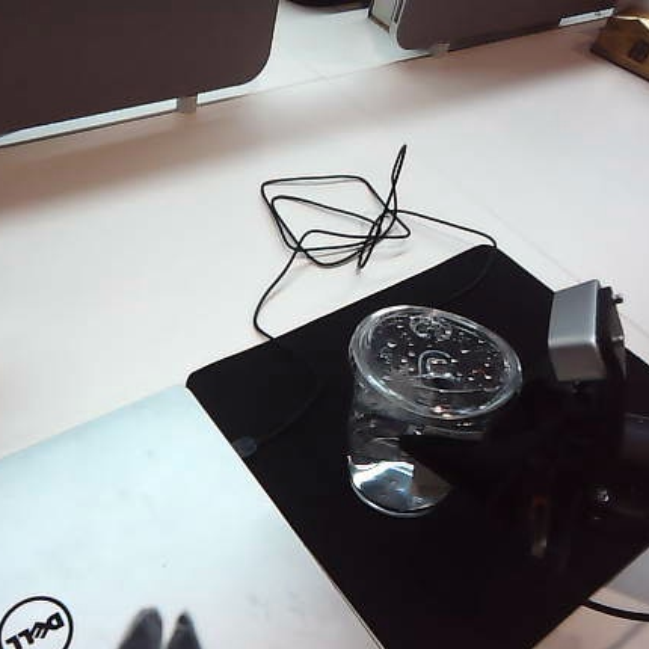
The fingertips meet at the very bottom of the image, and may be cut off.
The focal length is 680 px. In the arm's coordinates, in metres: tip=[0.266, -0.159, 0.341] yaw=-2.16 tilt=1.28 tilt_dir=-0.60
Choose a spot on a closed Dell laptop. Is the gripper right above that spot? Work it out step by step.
Closed Dell laptop: pixel (24, 604)
Spot straight below the gripper: below the image
Offset right in the image ~ -0.089 m
Offset up in the image ~ 0.135 m
Image right, in the arm's axes = (cos(yaw), sin(yaw)) = (cos(-2.16), sin(-2.16)) = (-0.556, -0.831)
Image up, in the arm's axes = (-sin(yaw), cos(yaw)) = (0.831, -0.556)
Move = offset right * image right + offset up * image up = -0.089 * (-0.556, -0.831) + 0.135 * (0.831, -0.556) = (0.162, -0.001) m
New position = tip + move = (0.266, -0.159) + (0.162, -0.001) = (0.428, -0.160) m
Distance to move = sqrt(0.162**2 + (-0.001)**2) = 0.162 m
Lined up (within 0.02 m)? 0.162 >= 0.02, so no
